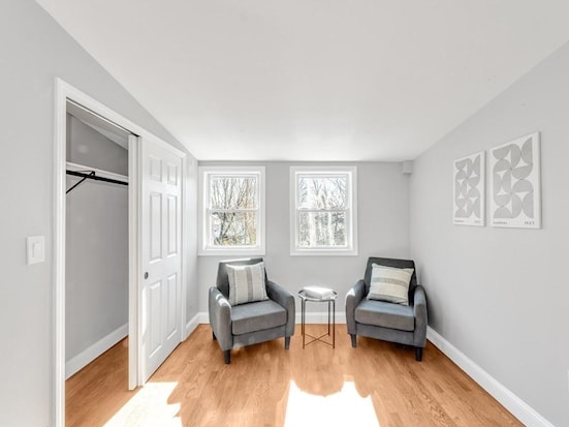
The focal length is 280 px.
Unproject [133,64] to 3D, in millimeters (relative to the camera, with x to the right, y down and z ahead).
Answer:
(-973, -962, 1858)

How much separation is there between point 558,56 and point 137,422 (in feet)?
11.4

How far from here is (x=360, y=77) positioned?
6.41ft

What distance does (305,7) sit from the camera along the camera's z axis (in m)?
1.42

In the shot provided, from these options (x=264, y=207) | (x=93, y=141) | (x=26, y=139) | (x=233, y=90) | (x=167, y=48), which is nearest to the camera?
(x=26, y=139)

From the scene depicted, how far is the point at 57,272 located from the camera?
59.5 inches

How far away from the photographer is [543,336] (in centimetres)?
177

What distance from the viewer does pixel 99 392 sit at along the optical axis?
224 centimetres

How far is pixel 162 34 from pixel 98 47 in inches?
16.5

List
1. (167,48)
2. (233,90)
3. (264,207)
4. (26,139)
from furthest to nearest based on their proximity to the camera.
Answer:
1. (264,207)
2. (233,90)
3. (167,48)
4. (26,139)

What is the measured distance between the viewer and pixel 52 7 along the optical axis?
142 centimetres

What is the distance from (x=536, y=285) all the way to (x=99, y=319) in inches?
144

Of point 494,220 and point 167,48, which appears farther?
point 494,220

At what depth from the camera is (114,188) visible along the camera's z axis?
308 centimetres

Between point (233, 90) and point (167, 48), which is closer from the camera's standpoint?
point (167, 48)

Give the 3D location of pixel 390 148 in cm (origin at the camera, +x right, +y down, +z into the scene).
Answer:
(122, -75, 325)

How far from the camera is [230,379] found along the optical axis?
2422 mm

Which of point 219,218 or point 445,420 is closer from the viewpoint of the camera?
point 445,420

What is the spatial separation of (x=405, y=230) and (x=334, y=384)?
2197 millimetres

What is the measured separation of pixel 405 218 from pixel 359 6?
9.43 ft

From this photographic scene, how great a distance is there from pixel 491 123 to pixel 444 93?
46cm

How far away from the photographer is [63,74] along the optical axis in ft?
5.10

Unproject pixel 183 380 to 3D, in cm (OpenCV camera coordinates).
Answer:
(-85, 141, 242)
